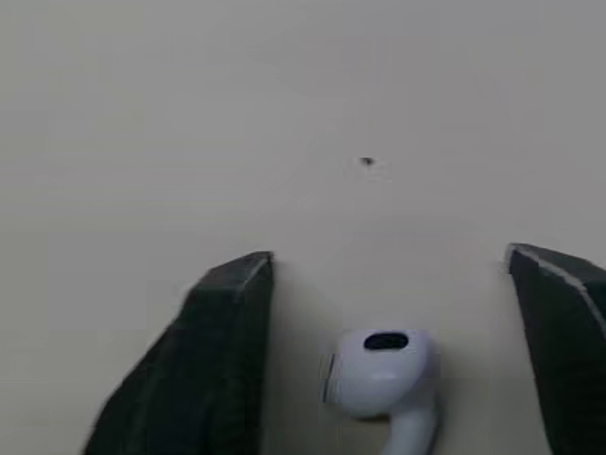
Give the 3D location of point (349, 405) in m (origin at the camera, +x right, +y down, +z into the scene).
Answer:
(0.007, 0.026, 0.087)

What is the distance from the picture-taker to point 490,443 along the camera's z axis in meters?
0.089

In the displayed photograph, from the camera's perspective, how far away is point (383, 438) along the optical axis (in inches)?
3.50

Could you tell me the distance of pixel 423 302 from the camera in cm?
10.0

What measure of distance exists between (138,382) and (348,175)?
60mm

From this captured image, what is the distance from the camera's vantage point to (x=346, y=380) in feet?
0.286

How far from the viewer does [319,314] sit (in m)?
0.099

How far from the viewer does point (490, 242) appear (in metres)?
0.107

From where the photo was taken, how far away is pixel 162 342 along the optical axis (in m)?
0.074

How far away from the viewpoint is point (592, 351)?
0.231 feet

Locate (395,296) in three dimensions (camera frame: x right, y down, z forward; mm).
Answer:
(16, 12, 101)

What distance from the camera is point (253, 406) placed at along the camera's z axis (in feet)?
0.260

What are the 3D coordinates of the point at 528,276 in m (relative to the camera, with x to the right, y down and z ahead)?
(0.037, 0.008, 0.097)
